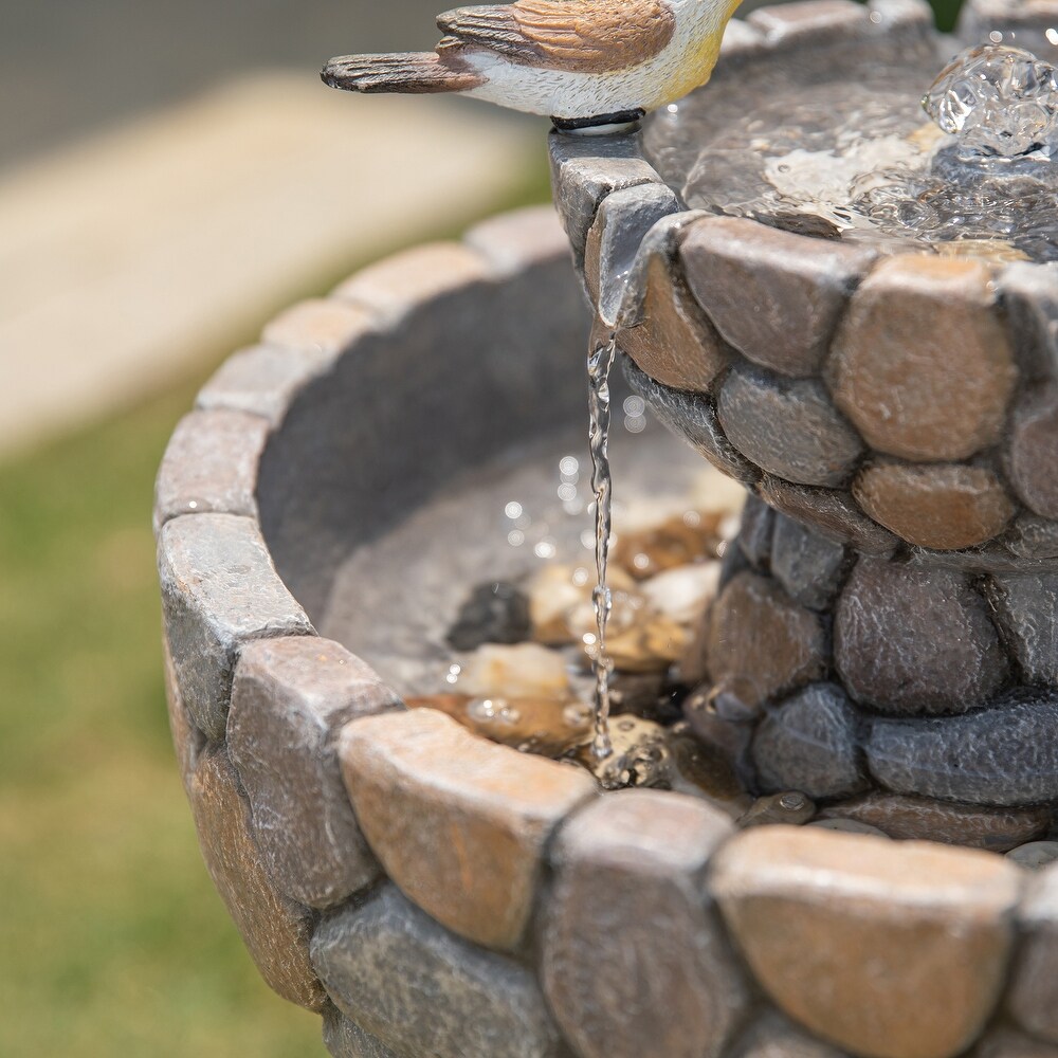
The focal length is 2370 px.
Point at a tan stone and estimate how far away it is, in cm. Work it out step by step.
Pixel: (251, 883)
Edge pixels: (198, 763), (310, 1008)
Size in the image = √((310 − 198)² + (1008 − 763)²) = 269 px
Real size ≈ 7.2 cm
Distance from the camera = focal length × real size ÷ size in the image = 2370 × 7.2 ÷ 269 = 63.4 cm
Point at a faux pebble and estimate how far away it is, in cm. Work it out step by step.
Pixel: (925, 360)
Edge pixels: (916, 256), (931, 459)
Size in the image = √((931 − 916)² + (459 − 256)²) = 204 px
Real size ≈ 4.8 cm
Distance from the camera = focal length × real size ÷ size in the image = 2370 × 4.8 ÷ 204 = 55.8 cm
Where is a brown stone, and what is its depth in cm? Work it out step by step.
Pixel: (304, 762)
Edge pixels: (291, 639), (316, 906)
Size in the image = √((316 − 291)² + (906 − 639)²) = 268 px
Real size ≈ 6.7 cm
Distance from the camera = focal length × real size ÷ size in the image = 2370 × 6.7 ÷ 268 = 59.2 cm
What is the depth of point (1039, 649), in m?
0.654
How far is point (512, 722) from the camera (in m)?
0.747
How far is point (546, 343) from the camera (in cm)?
88.1
